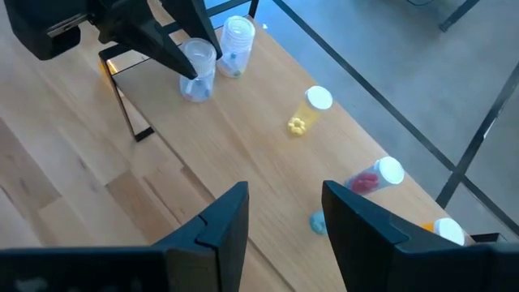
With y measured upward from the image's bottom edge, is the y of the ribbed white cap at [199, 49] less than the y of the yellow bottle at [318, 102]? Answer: no
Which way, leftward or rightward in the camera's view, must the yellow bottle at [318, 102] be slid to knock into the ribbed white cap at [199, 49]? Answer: leftward
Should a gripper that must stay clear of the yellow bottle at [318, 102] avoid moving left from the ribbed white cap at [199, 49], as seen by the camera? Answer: no
